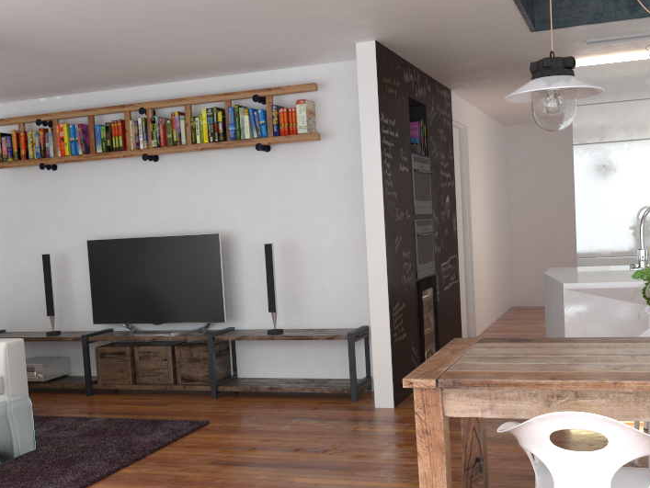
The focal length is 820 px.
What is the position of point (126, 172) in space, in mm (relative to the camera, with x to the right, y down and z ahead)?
(-1654, -594, 6893)

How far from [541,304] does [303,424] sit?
6.67 m

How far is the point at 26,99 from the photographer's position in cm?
718

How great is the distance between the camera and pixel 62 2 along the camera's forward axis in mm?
4296

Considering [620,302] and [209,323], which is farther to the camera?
[209,323]

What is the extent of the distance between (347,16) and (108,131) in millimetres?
2702

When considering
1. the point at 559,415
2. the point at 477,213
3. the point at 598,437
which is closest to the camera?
the point at 559,415

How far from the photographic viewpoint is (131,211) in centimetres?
690

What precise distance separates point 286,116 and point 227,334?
1.73 m

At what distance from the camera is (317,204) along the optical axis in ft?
20.7

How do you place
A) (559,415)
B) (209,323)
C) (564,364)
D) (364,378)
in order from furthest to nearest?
(209,323) > (364,378) > (564,364) > (559,415)

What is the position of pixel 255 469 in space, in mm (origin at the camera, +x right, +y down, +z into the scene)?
(-378, 1217, 4365)

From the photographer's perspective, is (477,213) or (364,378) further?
(477,213)

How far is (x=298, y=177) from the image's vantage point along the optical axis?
636 cm

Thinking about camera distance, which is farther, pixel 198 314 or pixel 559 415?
pixel 198 314

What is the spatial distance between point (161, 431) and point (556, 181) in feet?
24.4

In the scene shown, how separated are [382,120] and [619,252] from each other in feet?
7.62

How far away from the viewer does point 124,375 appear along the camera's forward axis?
6593 mm

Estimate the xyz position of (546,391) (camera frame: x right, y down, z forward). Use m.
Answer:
(0.76, 0.50, 2.75)

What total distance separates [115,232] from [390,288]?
8.62ft

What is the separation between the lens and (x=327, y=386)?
6028 millimetres

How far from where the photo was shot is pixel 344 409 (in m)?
5.65

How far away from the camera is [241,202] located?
257 inches
